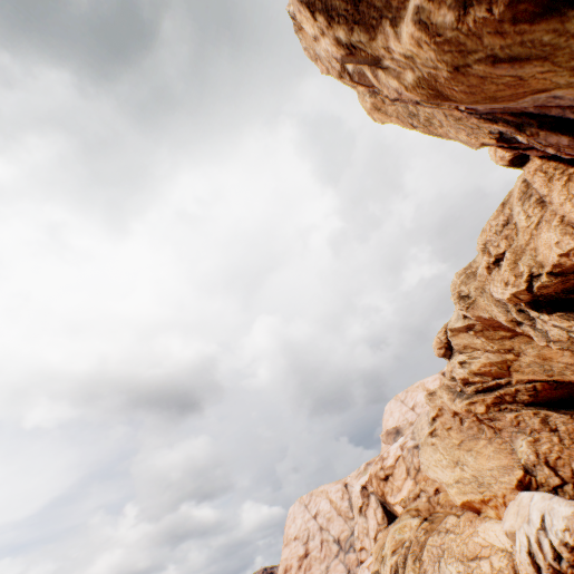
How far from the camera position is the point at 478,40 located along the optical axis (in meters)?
4.72

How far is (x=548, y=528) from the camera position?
2961 centimetres

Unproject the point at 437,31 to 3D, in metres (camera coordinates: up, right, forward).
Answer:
(3.48, 2.09, 4.95)

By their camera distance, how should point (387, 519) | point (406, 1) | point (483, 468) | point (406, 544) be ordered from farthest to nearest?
point (387, 519), point (406, 544), point (483, 468), point (406, 1)

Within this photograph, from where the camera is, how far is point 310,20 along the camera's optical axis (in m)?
6.85

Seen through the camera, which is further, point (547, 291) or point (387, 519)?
point (387, 519)

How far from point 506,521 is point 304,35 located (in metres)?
46.1

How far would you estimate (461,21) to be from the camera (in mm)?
4709

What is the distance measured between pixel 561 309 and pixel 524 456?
83.3ft

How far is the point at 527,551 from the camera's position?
30.3m

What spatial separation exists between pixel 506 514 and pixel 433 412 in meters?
14.0

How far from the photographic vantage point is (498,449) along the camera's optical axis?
39023 mm

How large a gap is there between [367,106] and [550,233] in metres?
13.4

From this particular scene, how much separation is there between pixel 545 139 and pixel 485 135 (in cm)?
675

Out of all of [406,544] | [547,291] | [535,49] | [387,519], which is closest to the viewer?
[535,49]

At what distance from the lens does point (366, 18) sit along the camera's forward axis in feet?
19.6

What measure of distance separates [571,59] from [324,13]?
4.02 meters

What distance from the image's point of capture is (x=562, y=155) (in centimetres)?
1393

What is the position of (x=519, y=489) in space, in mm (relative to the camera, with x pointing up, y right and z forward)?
(-22222, 25569, 36583)

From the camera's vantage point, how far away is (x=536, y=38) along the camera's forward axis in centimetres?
440

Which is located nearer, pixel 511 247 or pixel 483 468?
pixel 511 247

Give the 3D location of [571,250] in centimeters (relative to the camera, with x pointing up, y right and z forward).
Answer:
(167, 1331, 1602)

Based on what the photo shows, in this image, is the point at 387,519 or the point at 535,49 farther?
the point at 387,519
